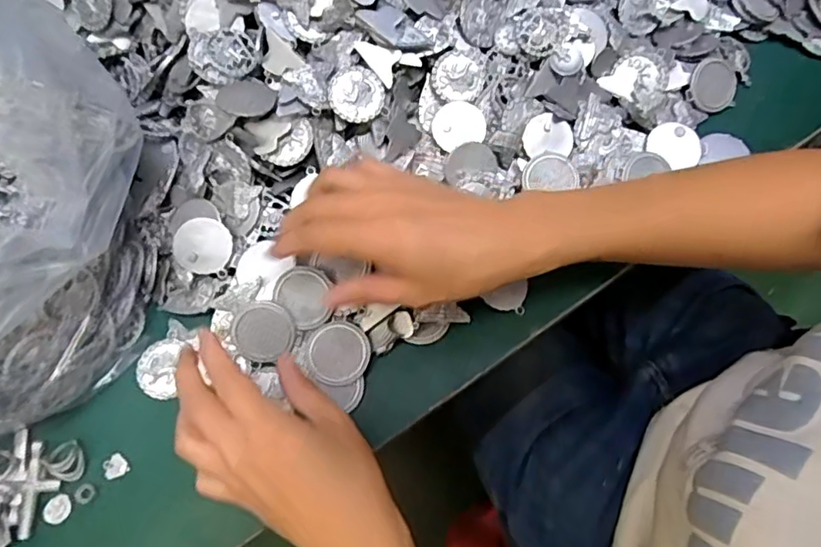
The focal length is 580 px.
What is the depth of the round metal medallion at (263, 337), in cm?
37.6
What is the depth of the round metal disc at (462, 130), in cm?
41.4
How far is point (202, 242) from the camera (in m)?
0.385
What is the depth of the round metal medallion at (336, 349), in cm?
37.7
